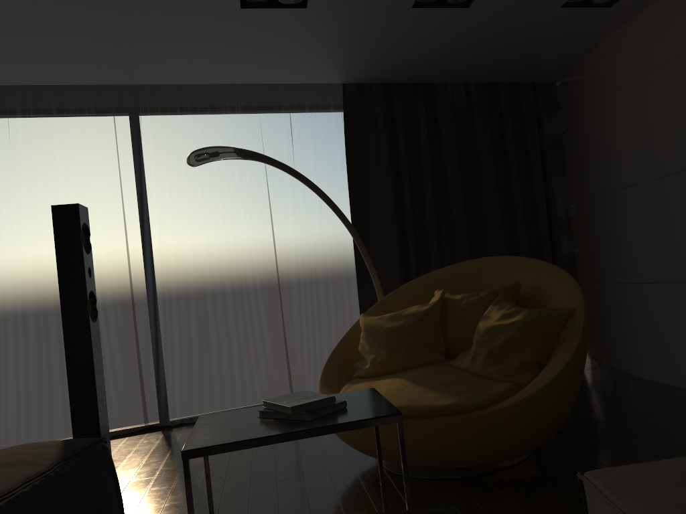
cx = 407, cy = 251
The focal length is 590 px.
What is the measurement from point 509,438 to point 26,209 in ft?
12.6

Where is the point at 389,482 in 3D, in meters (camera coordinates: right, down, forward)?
(-0.09, 1.08, 2.74)

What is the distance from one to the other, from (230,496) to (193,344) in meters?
1.99

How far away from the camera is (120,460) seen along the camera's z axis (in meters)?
3.70

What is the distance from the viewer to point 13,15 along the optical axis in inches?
119

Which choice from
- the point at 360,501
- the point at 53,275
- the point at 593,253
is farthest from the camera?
the point at 593,253

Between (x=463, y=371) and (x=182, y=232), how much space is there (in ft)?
9.01

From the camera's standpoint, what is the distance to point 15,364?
4.21m

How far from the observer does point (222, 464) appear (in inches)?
132

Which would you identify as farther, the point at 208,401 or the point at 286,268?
the point at 286,268

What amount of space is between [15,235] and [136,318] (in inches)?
39.9

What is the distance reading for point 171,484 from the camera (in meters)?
3.10

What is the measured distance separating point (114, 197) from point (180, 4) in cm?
195

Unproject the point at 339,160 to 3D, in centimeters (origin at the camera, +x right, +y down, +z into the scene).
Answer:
(-58, -78, 506)

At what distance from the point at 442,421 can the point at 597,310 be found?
2.90 metres

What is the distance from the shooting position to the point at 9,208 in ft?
14.1

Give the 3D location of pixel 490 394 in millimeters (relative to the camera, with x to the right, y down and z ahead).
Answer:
(362, 627, 2576)

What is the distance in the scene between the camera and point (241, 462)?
336 cm

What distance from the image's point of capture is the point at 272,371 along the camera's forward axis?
4757 millimetres

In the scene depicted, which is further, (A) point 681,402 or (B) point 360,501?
(A) point 681,402

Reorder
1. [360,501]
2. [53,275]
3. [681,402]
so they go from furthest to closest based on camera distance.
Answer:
[53,275], [681,402], [360,501]

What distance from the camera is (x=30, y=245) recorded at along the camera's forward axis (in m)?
4.29

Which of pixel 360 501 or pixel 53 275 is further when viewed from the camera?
pixel 53 275
